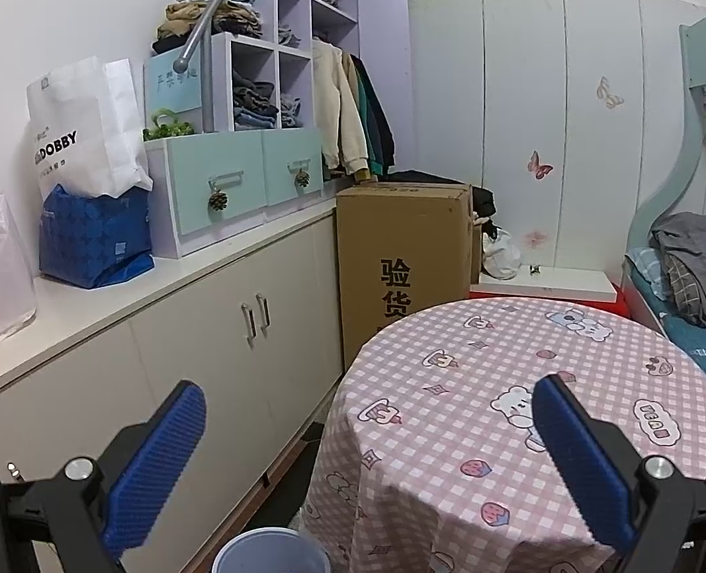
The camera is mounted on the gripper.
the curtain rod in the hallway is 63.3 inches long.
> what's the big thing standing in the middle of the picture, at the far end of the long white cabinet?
it's a large brown cardboard box with black chinese characters on it.
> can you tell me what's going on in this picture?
it's an indoor room seen from between two blue-padded gripper fingers, with a covered round table, a long white cabinet, shelves of clothes, a cardboard box and part of a bed.
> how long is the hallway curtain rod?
63.3 inches
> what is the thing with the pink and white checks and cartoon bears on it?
it's a tablecloth covering a round table.
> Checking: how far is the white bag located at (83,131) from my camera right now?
0.7 metres
